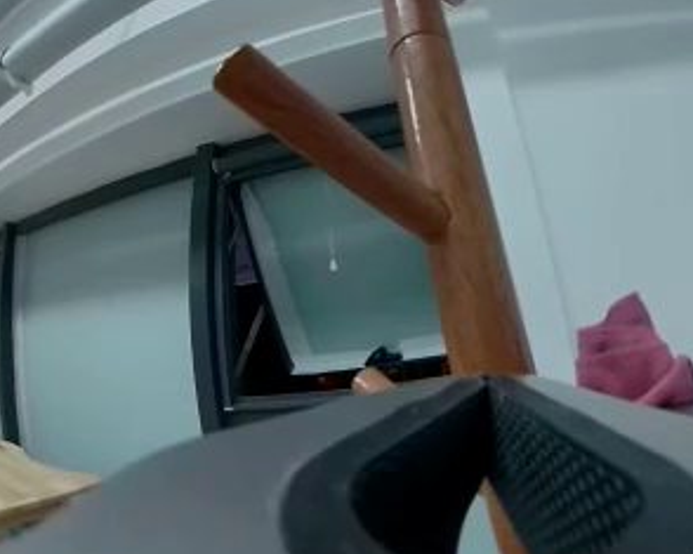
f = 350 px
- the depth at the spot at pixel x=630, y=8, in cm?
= 49.4
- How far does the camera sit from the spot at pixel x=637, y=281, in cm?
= 51.0
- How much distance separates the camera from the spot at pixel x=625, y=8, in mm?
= 499
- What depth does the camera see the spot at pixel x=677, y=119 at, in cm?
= 47.1
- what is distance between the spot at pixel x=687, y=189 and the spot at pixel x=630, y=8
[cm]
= 48.4
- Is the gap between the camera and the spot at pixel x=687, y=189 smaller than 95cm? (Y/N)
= Y.
